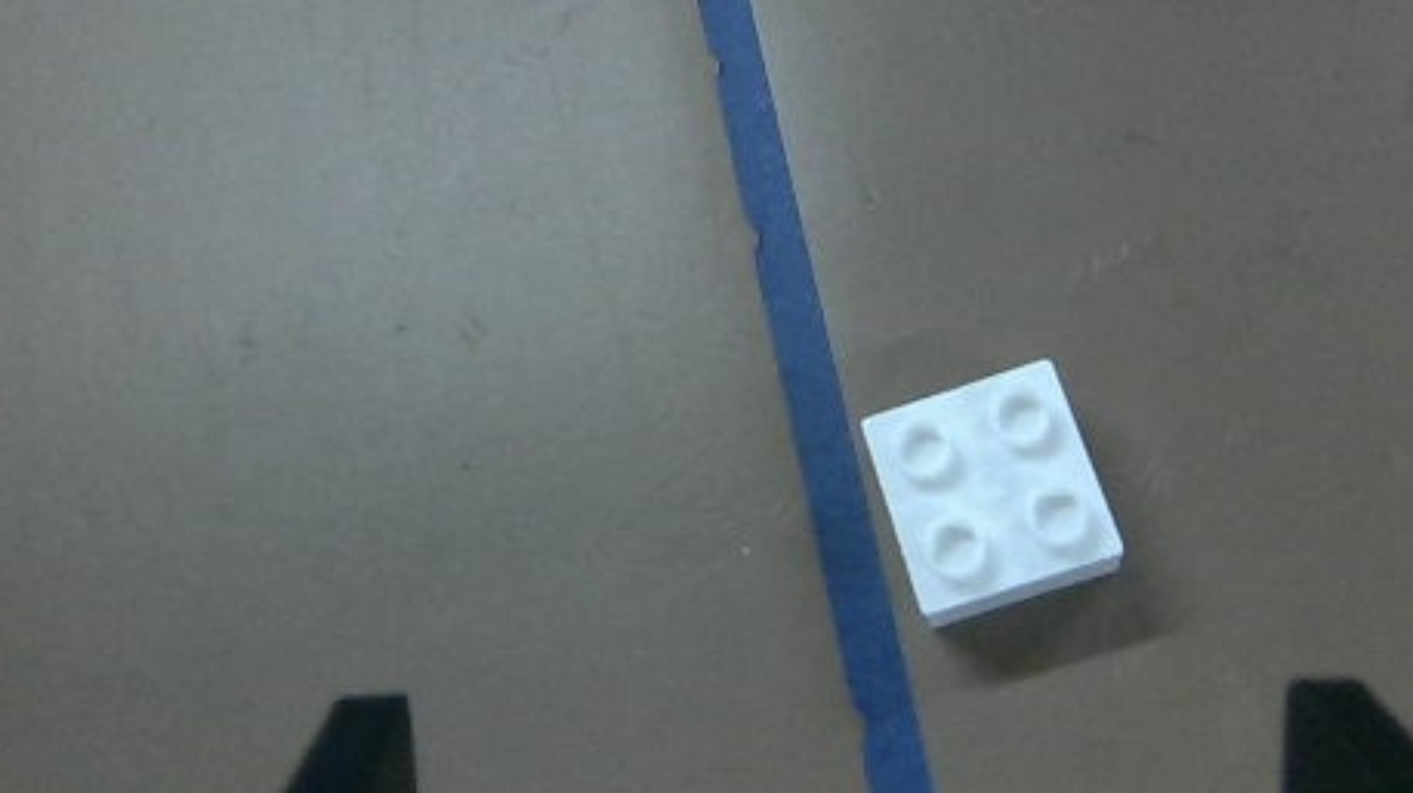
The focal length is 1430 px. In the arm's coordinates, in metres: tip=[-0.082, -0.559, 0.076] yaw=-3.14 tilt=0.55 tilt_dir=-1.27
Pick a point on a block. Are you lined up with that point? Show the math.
Block: pixel (991, 489)
Going straight down, the gripper lands at: (900, 759)
Gap right in the picture ≈ 0.018 m
Gap up in the picture ≈ 0.038 m
Picture right, in the arm's axes = (cos(yaw), sin(yaw)) = (cos(-3.14), sin(-3.14)) = (-1.000, -0.002)
Picture up, in the arm's axes = (-sin(yaw), cos(yaw)) = (0.002, -1.000)
Move = gap right × picture right + gap up × picture up = 0.018 × (-1.000, -0.002) + 0.038 × (0.002, -1.000) = (-0.018, -0.038) m
New position = tip + move = (-0.082, -0.559) + (-0.018, -0.038) = (-0.100, -0.597) m
Length of the move = √((-0.018)² + (-0.038)²) = 0.042 m
Lined up (within 0.02 m)? 0.042 ≥ 0.02, so no
